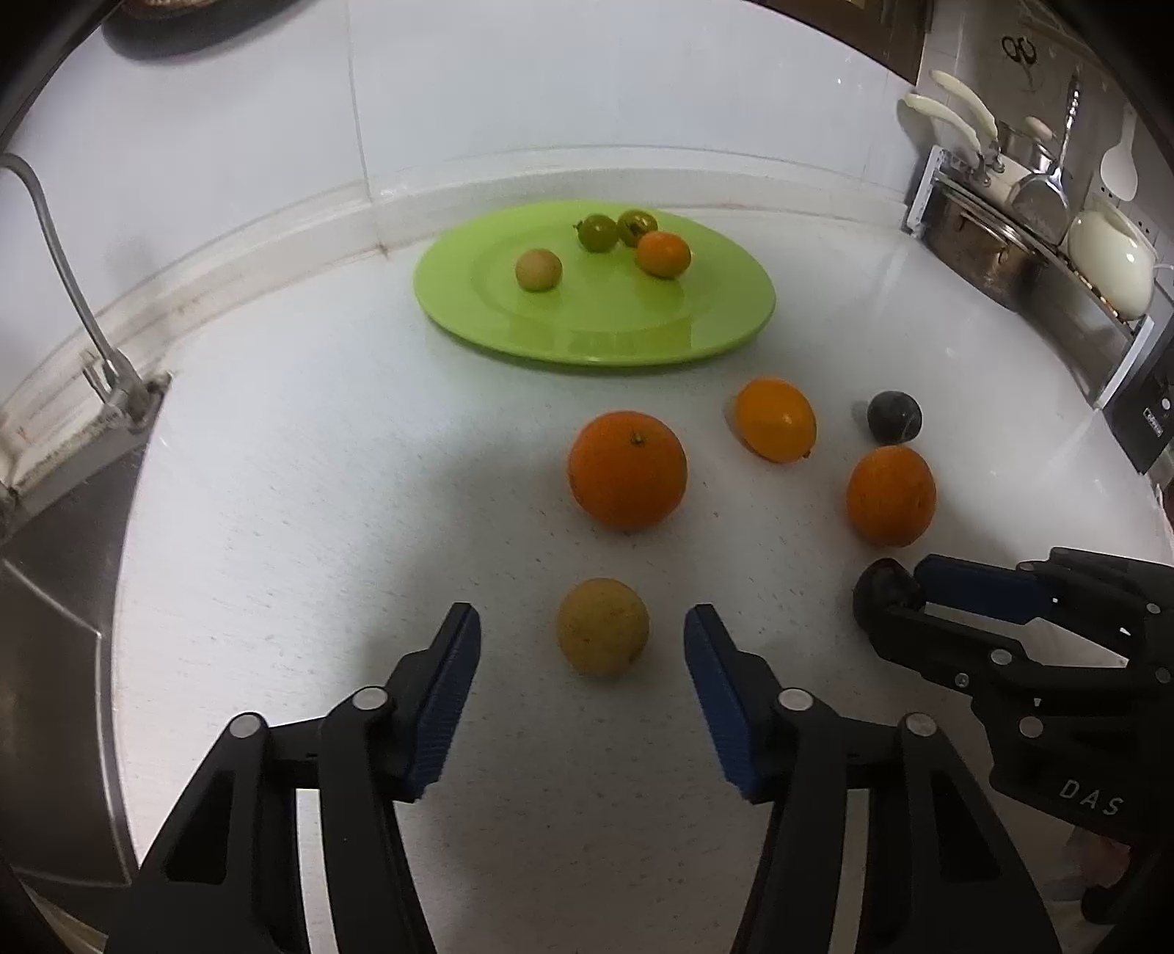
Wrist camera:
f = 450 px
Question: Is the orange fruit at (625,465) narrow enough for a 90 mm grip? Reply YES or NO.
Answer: YES

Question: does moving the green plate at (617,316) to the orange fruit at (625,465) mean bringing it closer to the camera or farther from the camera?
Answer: closer

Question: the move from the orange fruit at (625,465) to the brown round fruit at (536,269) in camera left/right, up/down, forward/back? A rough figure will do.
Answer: 39 mm to the left, 117 mm up, 90 mm forward

